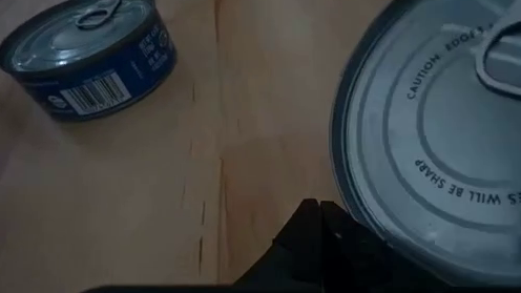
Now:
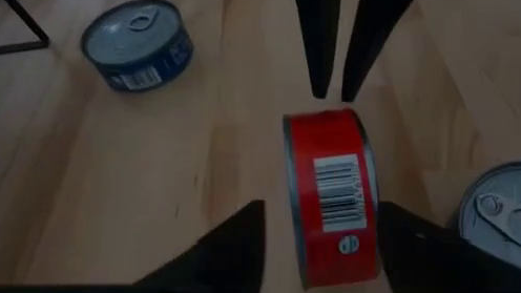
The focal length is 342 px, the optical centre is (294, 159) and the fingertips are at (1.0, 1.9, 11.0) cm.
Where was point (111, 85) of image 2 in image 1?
[52, 113]
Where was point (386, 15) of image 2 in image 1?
out of view
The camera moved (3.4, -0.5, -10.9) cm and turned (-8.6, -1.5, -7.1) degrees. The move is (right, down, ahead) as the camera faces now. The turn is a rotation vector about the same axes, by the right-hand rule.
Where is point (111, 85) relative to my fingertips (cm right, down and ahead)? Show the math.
Match in image 1: (52, 113)
Lens distortion: small
Corrected for the turn = (52, 113) rotated by (8.6, 1.5, 7.1) degrees = (67, 31)
Shift in y = 31 - 85 = -54 px
Pixels from centre = 31 - 159 = -128 px
Depth = (focal length * move down - pixels from centre * move ahead) / shift = (342 * (-0.5) - (-128) * (-10.9)) / (-54) = (-171 - 1395.2) / (-54) = -1566.2 / (-54) = 29.0 cm
Right of the camera = (x - centre x) * depth / focal length = (111 - 294) * 29.0 / 342 = -15.5 cm
Down from the camera = (y - centre y) * depth / focal length = (85 - 159) * 29.0 / 342 = -6.3 cm
Offset = (right, down, depth) - fingertips = (-15.5, -6.3, 29.0) - (1.0, 1.9, 11.0) = (-16.5, -8.2, 18.0) cm
Is that point where the fingertips would close? no
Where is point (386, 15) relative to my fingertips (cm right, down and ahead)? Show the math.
Match in image 1: out of view, so can't triangulate
Depth by eye: about 14.8 cm
Right of the camera = (x - centre x) * depth / focal length = (386 - 294) * 14.8 / 342 = 4.0 cm
Down from the camera = (y - centre y) * depth / focal length = (15 - 159) * 14.8 / 342 = -6.2 cm
Offset = (right, down, depth) - fingertips = (4.0, -6.2, 14.8) - (1.0, 1.9, 11.0) = (3.0, -8.1, 3.8) cm
Is that point where the fingertips would close? no
